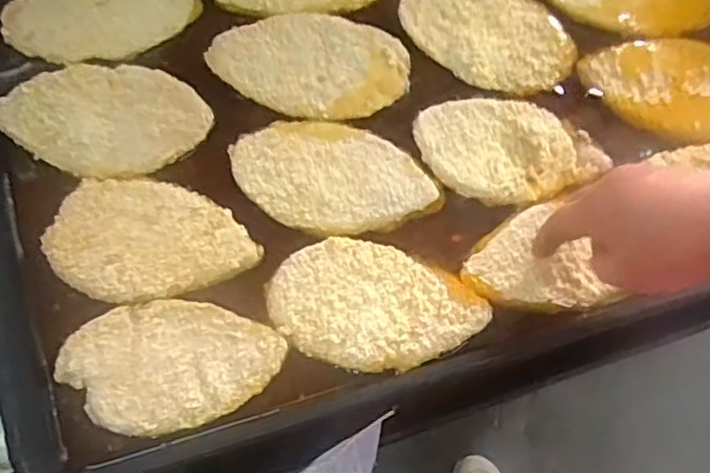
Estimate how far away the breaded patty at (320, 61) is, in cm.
50.9
